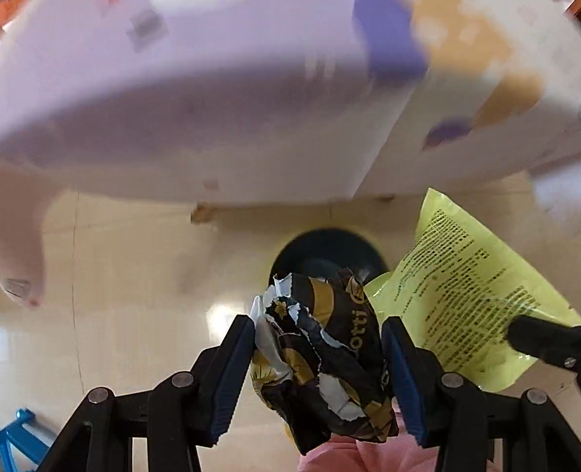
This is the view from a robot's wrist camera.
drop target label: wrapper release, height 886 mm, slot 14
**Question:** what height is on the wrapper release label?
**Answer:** 886 mm

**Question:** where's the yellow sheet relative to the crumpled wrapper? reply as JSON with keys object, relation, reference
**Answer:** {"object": "yellow sheet", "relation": "next to", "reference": "crumpled wrapper"}

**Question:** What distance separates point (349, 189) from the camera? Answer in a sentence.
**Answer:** Measured from the camera, point (349, 189) is 10 inches away.

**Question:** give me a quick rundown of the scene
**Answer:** Black gripper fingers are holding a crumpled black and gold wrapper above a pale tiled floor. A dark round bin is behind it, and a yellow sheet is to the right. A blurry white surface with purple and orange patches crosses the top of the view.

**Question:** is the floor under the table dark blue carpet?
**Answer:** no, it's pale beige tile

